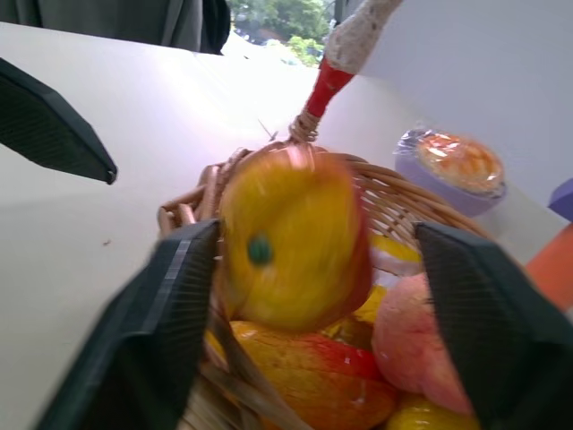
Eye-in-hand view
> Compare the depth of point (375, 204) and point (180, 253); which is closer to the camera?
point (180, 253)
> Report the depth value at point (201, 200). [metres] Just the number.
0.145
> Depth to point (424, 259), please. [metres] Just the number.
0.099
